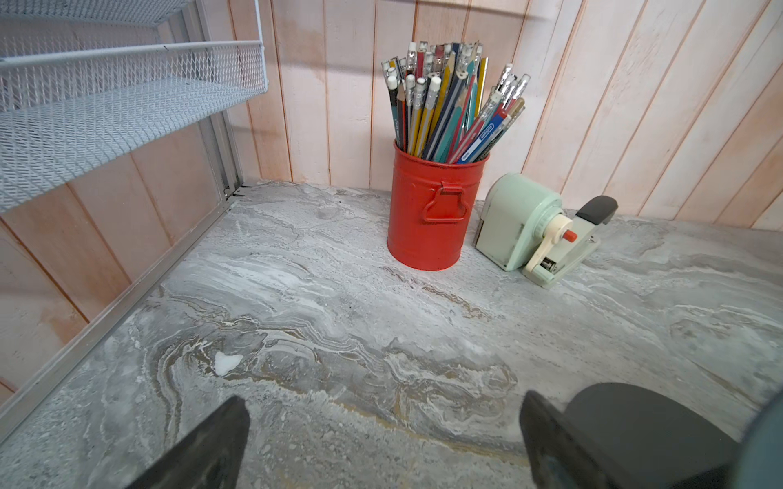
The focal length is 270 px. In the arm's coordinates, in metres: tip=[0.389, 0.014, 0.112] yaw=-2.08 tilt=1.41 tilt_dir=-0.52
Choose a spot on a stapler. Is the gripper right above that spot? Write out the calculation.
Stapler: at (594, 212)
Going straight down, the gripper lands: below the image
Gap right in the image ≈ 0.243 m
Gap up in the image ≈ 0.227 m
Image right, in the arm's axes = (cos(yaw), sin(yaw)) = (cos(-2.08), sin(-2.08)) = (-0.487, -0.873)
Image up, in the arm's axes = (-sin(yaw), cos(yaw)) = (0.873, -0.487)
Move = gap right × image right + gap up × image up = 0.243 × (-0.487, -0.873) + 0.227 × (0.873, -0.487) = (0.080, -0.323) m
Target = tip + move = (0.389, 0.014) + (0.080, -0.323) = (0.469, -0.309) m
Distance to move = √(0.080² + (-0.323)²) = 0.333 m
Lined up (within 0.02 m)? 0.333 ≥ 0.02, so no
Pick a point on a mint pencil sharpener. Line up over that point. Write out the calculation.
Mint pencil sharpener: at (520, 221)
Going straight down, the gripper lands: below the image
Gap right in the image ≈ 0.137 m
Gap up in the image ≈ 0.187 m
Image right, in the arm's axes = (cos(yaw), sin(yaw)) = (cos(-2.08), sin(-2.08)) = (-0.487, -0.873)
Image up, in the arm's axes = (-sin(yaw), cos(yaw)) = (0.873, -0.487)
Move = gap right × image right + gap up × image up = 0.137 × (-0.487, -0.873) + 0.187 × (0.873, -0.487) = (0.097, -0.211) m
Target = tip + move = (0.389, 0.014) + (0.097, -0.211) = (0.486, -0.197) m
Distance to move = √(0.097² + (-0.211)²) = 0.232 m
Lined up before moving (within 0.02 m)? 0.232 ≥ 0.02, so no
